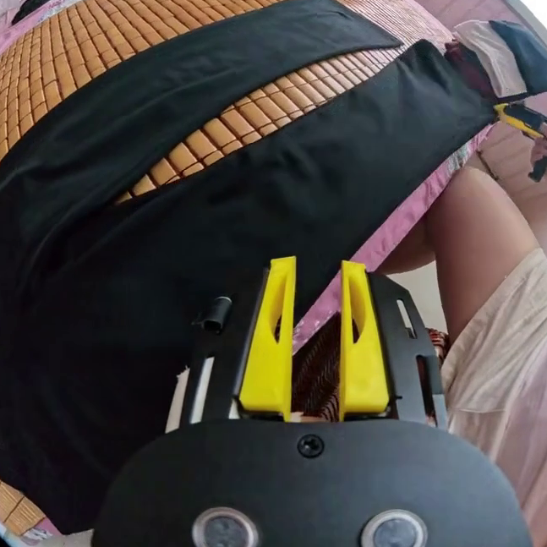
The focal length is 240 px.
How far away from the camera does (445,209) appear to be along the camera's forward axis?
0.375 m

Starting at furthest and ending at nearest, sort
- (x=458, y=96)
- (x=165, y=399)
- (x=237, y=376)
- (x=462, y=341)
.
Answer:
(x=458, y=96)
(x=462, y=341)
(x=165, y=399)
(x=237, y=376)

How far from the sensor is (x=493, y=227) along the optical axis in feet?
0.930

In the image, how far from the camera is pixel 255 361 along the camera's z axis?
0.076m

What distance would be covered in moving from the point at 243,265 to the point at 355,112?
290 millimetres

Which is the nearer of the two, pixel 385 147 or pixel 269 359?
pixel 269 359

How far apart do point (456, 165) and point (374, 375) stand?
1.846ft

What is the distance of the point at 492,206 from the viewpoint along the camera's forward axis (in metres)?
0.297

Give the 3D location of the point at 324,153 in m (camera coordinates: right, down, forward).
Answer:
(0.061, -0.154, 0.277)

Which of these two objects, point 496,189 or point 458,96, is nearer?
point 496,189

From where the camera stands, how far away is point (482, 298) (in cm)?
27.3

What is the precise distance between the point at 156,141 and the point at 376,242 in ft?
1.002

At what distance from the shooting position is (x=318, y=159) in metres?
0.274

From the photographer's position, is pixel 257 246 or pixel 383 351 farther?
pixel 257 246

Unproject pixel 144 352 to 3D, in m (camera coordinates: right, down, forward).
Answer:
(-0.125, 0.075, 0.208)

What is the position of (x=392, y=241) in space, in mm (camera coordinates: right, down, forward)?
(176, -47, 322)

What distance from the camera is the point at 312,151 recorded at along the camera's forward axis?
0.273 metres

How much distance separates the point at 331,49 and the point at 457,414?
661 millimetres

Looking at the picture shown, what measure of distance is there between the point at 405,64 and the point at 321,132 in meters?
0.404

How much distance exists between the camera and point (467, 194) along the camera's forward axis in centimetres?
34.0

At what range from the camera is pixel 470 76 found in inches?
15.31

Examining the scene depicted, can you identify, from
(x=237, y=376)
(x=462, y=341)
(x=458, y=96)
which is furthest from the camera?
(x=458, y=96)

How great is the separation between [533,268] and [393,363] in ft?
1.246
